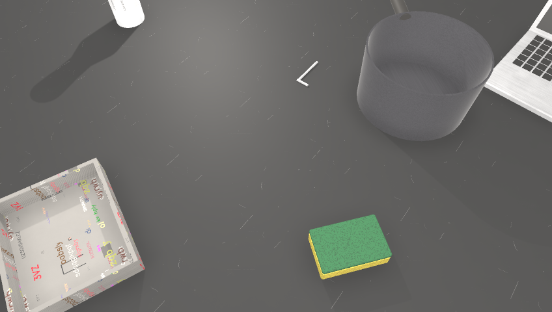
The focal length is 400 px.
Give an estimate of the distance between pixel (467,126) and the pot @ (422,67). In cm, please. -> 15.2 cm
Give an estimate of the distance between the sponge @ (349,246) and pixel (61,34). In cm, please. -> 73.7 cm
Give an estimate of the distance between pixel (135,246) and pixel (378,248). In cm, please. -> 34.1 cm
